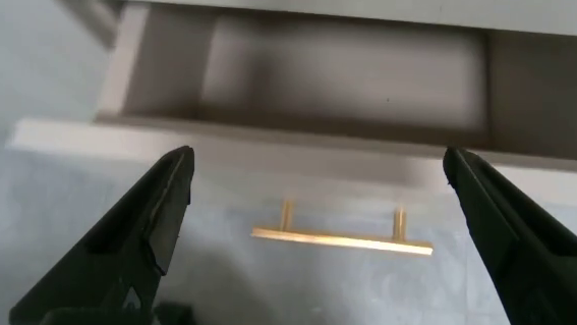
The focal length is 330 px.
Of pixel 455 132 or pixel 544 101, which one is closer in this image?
pixel 544 101

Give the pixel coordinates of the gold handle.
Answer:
[341, 241]

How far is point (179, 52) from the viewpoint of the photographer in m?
0.309

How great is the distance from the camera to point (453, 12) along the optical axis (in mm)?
196

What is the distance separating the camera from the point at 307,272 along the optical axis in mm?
674

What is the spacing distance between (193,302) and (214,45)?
0.526 meters

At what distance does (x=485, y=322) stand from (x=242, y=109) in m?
0.602

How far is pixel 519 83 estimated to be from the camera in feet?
0.978

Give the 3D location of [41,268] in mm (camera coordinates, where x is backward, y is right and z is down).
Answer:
(-726, -538, 230)

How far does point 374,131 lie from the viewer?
0.365 m

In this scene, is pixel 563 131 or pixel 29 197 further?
pixel 29 197

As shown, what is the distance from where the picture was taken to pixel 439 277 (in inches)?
25.40

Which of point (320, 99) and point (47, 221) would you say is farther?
point (47, 221)

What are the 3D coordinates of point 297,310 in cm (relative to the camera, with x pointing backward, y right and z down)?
(-65.8, 1.7, 29.4)

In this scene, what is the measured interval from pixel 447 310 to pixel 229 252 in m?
0.445

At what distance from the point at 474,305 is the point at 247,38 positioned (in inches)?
24.67

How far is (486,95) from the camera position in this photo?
353 millimetres

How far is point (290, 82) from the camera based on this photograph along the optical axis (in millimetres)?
373
